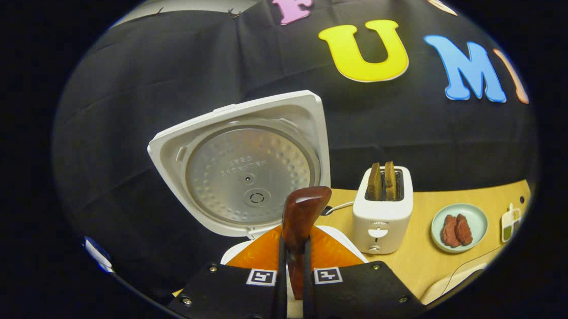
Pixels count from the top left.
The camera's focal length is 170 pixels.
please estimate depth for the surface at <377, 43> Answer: 37.1 cm
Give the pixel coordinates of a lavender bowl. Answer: The camera can't see the lavender bowl from here.
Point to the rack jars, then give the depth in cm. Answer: No rack jars in view, so I can't say.
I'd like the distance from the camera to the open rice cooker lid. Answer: 19.6 cm
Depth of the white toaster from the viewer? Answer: 24.3 cm
